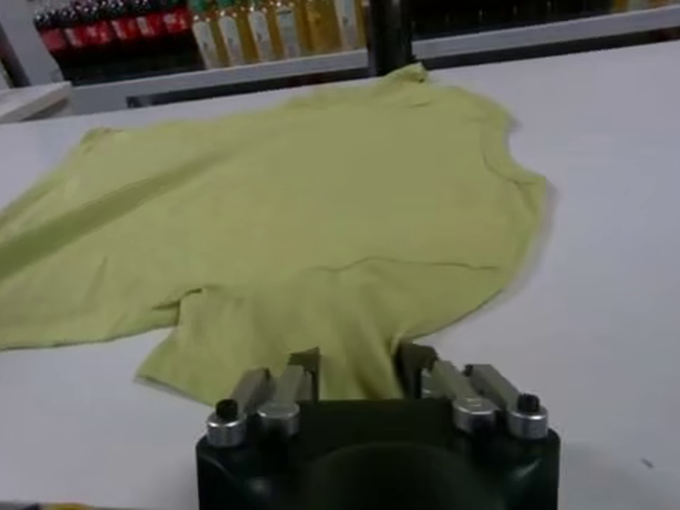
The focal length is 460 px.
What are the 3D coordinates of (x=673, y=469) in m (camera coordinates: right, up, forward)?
(0.125, -0.080, 0.167)

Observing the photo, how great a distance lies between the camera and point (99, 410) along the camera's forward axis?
0.777ft

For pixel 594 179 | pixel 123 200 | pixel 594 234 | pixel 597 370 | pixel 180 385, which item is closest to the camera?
pixel 597 370

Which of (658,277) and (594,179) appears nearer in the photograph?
(658,277)

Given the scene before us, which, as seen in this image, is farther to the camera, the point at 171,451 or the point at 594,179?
the point at 594,179

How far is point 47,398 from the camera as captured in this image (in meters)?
0.249

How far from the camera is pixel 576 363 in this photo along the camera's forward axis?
0.210 m

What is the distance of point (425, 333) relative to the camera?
0.794 ft

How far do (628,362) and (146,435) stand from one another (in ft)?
0.747

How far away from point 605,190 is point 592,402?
18.0 cm

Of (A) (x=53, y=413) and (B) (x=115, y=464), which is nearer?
(B) (x=115, y=464)

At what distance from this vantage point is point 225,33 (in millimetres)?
1115

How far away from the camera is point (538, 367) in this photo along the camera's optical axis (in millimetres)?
213

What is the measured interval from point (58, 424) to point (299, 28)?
41.71 inches

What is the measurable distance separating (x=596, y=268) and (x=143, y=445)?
0.836 ft

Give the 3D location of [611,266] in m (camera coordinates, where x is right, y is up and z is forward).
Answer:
(0.153, -0.007, 0.254)

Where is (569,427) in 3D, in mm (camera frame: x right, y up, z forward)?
(96, -72, 188)

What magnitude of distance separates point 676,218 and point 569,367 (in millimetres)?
143

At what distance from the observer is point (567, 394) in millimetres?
199

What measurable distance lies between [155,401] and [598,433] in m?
0.207

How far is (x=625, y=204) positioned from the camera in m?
0.298

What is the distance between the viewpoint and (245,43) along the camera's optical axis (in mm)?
1130

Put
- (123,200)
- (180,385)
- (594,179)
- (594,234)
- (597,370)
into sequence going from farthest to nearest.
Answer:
(123,200) > (594,179) > (594,234) > (180,385) > (597,370)
